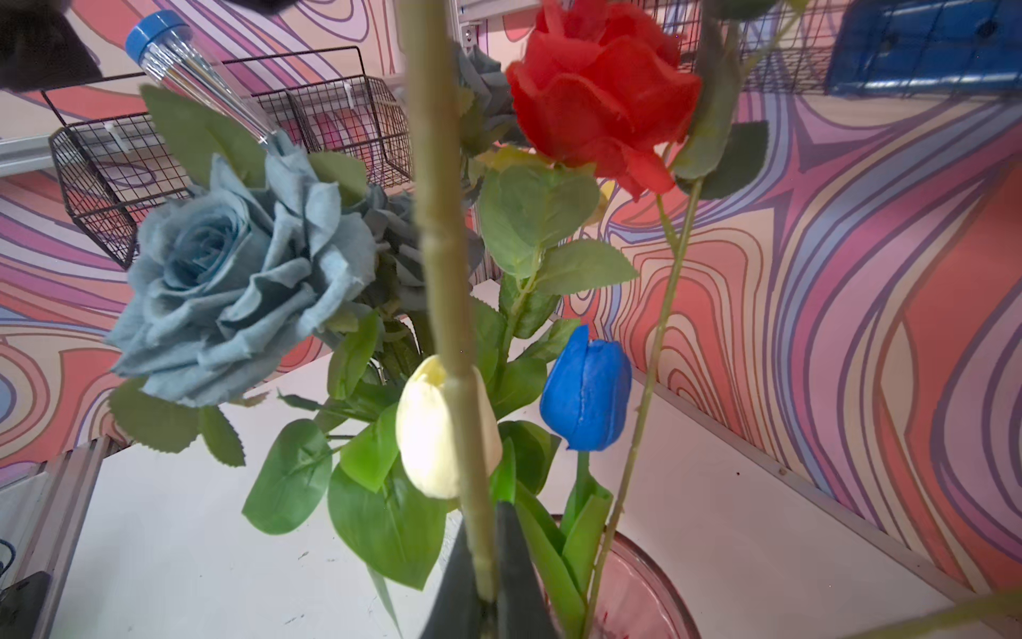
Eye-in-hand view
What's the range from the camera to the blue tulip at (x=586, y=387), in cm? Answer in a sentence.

In this image, the depth of the blue tulip at (x=586, y=387) is roughly 13.8 centimetres.

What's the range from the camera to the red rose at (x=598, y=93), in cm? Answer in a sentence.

In this image, the depth of the red rose at (x=598, y=93) is roughly 11.8 centimetres.

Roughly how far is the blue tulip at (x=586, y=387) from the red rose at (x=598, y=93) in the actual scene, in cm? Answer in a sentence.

The vector from the blue tulip at (x=586, y=387) to the red rose at (x=598, y=93) has a length of 9.6 centimetres.

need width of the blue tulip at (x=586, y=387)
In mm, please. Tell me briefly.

For the blue tulip at (x=586, y=387), the width is 33 millimetres.

